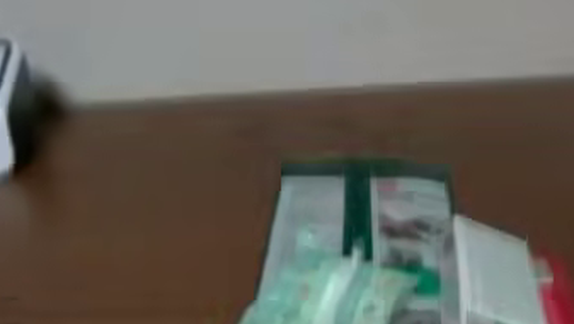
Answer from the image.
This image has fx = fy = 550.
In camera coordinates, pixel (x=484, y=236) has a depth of 0.335 m.
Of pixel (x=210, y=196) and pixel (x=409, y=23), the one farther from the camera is pixel (x=409, y=23).
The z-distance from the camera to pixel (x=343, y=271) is 0.302 m.
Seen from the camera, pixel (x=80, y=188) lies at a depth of 0.460 m.
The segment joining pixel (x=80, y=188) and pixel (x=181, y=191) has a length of 0.085 m.
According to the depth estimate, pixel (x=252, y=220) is 0.413 m from the camera.
